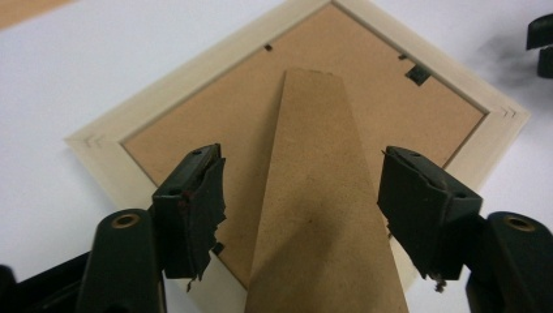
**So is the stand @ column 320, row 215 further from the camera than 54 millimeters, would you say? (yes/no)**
Yes.

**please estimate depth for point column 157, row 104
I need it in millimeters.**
About 192 millimeters.

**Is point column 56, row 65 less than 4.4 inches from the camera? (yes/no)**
No.

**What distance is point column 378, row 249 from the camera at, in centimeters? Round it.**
About 12 centimeters.

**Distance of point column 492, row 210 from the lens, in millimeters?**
About 193 millimeters.

